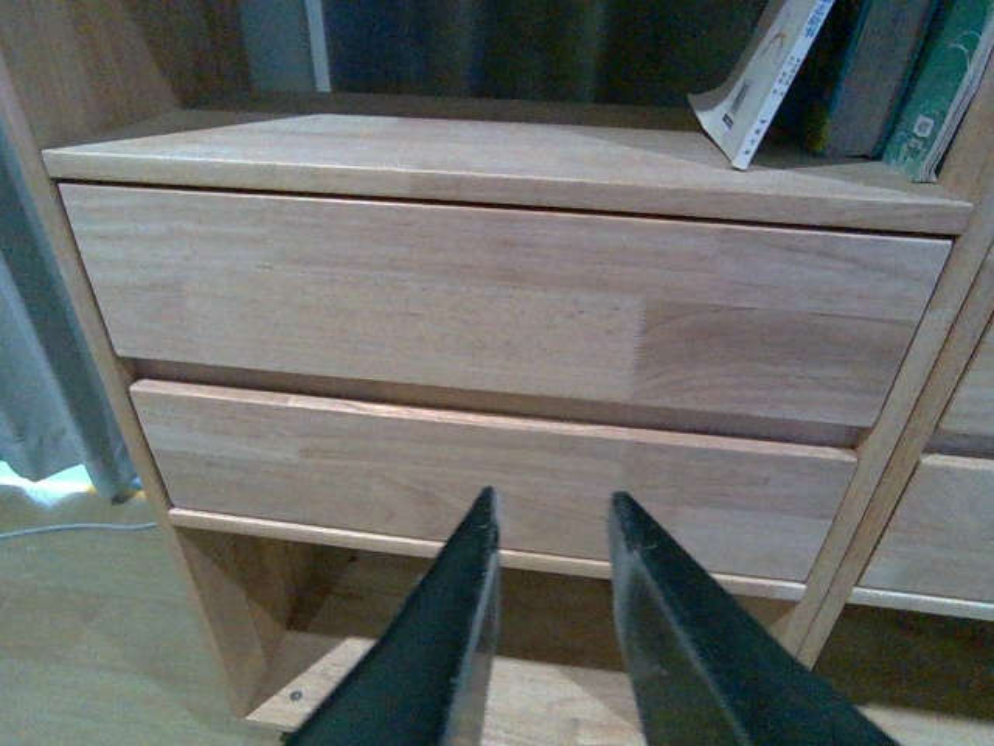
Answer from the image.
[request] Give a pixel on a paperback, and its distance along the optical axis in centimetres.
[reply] column 769, row 80, 37.2cm
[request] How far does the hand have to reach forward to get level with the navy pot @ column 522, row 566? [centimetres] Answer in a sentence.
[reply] This image doesn't seem to have a navy pot in it.
